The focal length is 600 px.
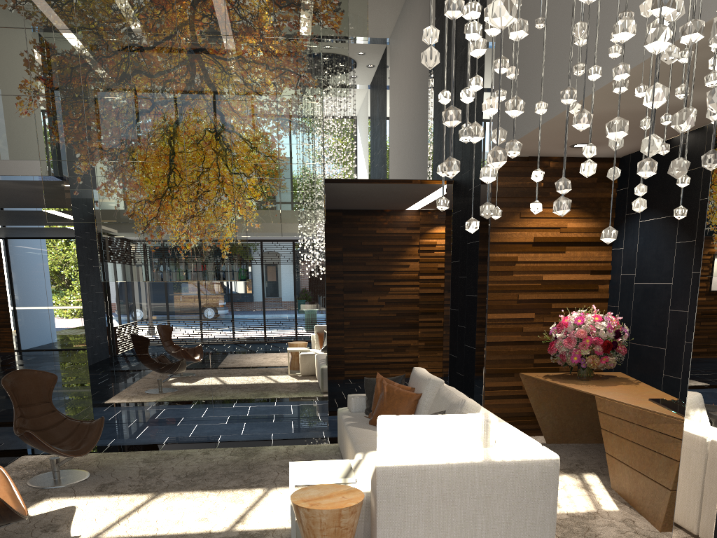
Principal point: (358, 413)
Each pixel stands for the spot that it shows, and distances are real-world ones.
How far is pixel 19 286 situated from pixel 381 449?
49.4 ft

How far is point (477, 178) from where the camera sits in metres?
6.22

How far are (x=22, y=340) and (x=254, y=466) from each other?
42.3ft

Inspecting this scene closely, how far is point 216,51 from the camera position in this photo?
226 inches

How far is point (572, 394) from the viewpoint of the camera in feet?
19.7

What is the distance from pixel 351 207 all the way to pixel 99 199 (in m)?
4.54

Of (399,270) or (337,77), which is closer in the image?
(337,77)

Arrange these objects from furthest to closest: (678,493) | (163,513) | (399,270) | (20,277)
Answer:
(20,277) > (399,270) > (163,513) > (678,493)

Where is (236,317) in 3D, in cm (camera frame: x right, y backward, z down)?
(-145, -716, -114)

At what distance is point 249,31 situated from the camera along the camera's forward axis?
18.8ft

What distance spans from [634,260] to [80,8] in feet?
18.5

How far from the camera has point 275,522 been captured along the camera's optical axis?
4.18m

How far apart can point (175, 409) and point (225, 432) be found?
0.95m

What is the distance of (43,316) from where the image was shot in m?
15.5

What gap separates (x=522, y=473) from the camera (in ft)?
10.9

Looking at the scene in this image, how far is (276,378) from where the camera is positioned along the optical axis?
7.37m

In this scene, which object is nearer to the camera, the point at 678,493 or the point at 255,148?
the point at 678,493

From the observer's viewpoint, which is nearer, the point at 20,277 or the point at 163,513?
the point at 163,513

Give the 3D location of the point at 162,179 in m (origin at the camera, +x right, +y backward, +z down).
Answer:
(-1.92, -5.91, -2.29)

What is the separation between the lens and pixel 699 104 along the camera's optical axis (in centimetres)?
416

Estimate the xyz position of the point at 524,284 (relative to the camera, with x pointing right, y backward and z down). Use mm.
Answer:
(1677, -6088, -1311)

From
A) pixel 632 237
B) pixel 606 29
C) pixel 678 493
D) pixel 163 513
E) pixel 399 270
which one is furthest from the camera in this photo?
pixel 399 270

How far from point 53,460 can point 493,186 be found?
472 cm
